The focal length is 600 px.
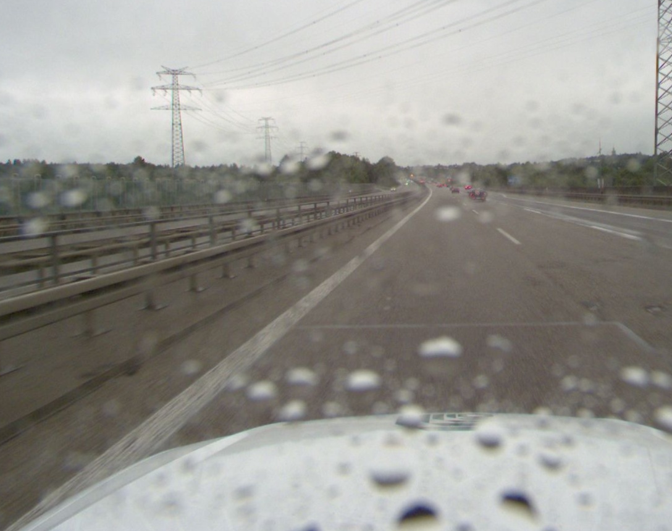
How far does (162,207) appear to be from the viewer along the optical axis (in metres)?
56.8

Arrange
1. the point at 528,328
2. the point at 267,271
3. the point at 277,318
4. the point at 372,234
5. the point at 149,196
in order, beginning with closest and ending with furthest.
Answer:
the point at 528,328 < the point at 277,318 < the point at 267,271 < the point at 372,234 < the point at 149,196

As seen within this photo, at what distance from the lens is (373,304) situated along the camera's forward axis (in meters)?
8.26

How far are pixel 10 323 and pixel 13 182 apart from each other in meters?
37.4

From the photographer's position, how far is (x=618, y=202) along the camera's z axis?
43951 millimetres

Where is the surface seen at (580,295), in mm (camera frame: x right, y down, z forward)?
(3485, 440, 8127)

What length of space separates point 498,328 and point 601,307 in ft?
5.65

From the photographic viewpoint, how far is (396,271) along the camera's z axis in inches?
437

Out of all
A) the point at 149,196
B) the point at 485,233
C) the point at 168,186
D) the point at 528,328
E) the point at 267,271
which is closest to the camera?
the point at 528,328

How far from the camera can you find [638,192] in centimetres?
4363

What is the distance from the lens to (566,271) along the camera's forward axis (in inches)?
402

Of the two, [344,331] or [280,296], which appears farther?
[280,296]

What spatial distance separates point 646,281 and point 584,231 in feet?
34.0

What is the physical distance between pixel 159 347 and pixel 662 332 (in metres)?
5.09

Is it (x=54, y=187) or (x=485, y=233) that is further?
(x=54, y=187)

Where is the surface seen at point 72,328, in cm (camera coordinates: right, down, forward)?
(-272, 62, 712)

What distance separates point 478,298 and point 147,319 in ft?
13.5

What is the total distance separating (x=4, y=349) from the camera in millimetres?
6439

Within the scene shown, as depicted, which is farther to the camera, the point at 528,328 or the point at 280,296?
the point at 280,296

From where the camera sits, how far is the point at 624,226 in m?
20.6

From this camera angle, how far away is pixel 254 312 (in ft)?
26.1

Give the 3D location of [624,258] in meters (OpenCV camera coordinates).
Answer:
(6.05, -0.10, 11.78)

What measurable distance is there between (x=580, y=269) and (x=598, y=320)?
14.1ft
